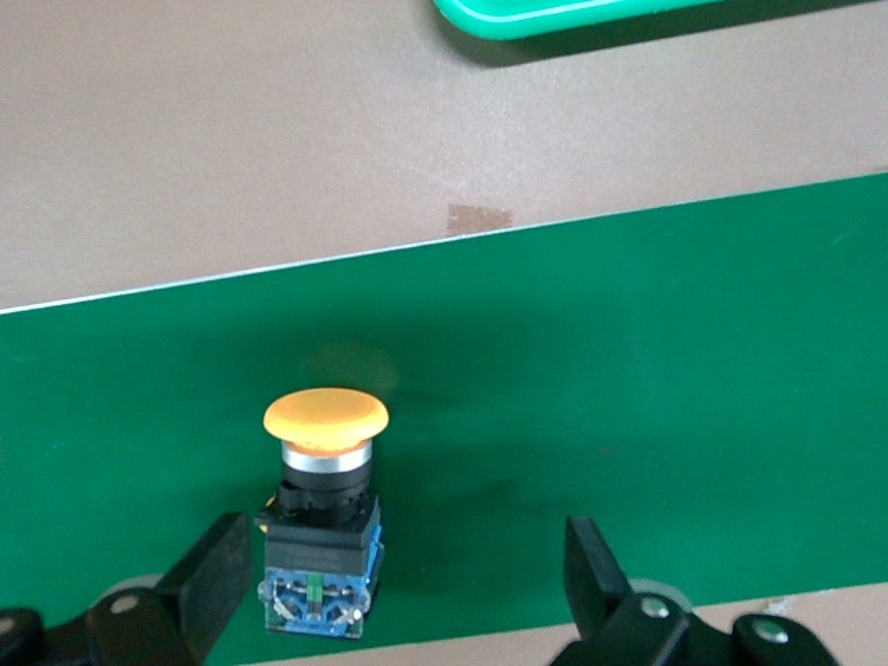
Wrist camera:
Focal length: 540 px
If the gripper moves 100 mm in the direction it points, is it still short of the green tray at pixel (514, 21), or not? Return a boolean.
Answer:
False
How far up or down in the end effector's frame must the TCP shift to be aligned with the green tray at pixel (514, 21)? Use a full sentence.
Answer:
The up/down move of the end effector in its own frame that lines it up with the green tray at pixel (514, 21) is 175 mm up.
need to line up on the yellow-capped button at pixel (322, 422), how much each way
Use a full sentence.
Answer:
To face the yellow-capped button at pixel (322, 422) head-on, the hand should translate 27 mm to the left and 33 mm up.
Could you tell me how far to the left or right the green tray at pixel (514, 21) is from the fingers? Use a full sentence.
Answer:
Compared with the fingertips, the green tray at pixel (514, 21) sits off to the side by 37 mm to the right.
